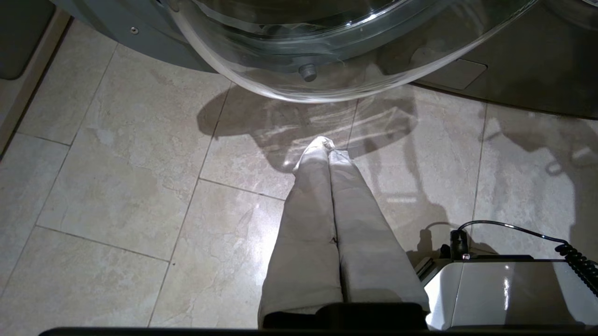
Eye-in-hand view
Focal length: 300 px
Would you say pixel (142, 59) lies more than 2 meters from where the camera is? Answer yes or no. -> no
